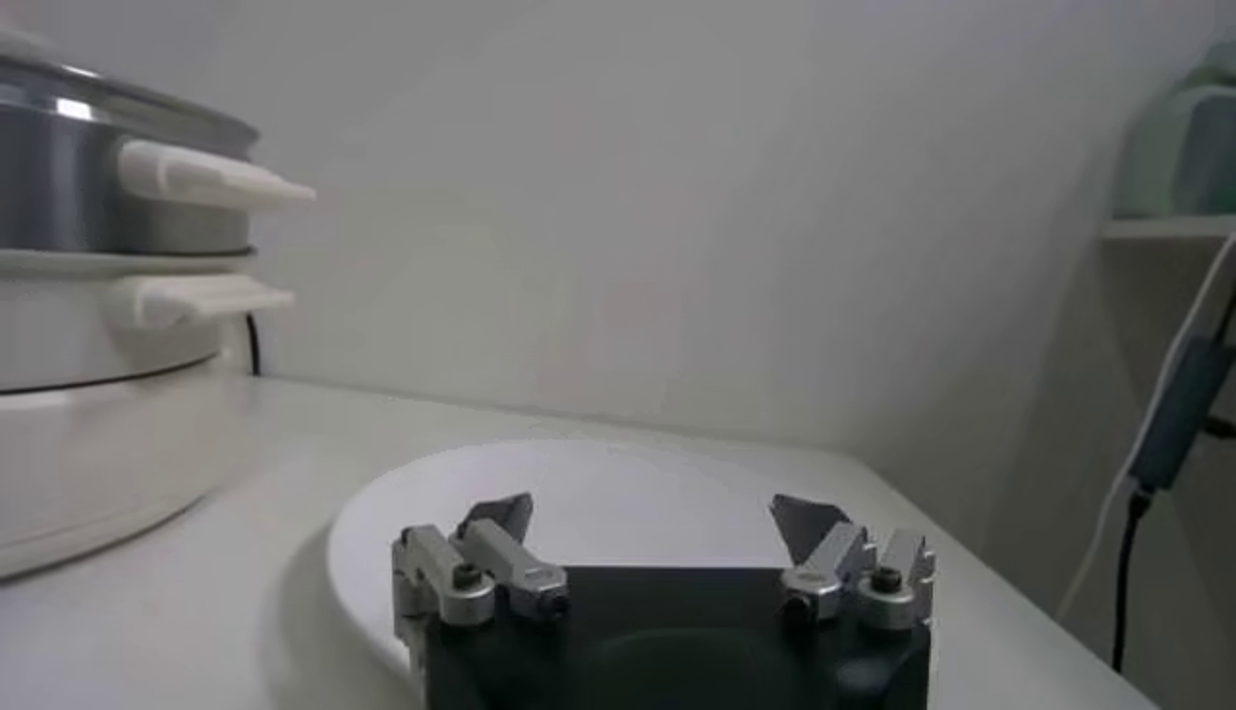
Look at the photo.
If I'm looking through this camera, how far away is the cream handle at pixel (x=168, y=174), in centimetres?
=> 28
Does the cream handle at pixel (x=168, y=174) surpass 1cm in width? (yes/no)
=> Yes
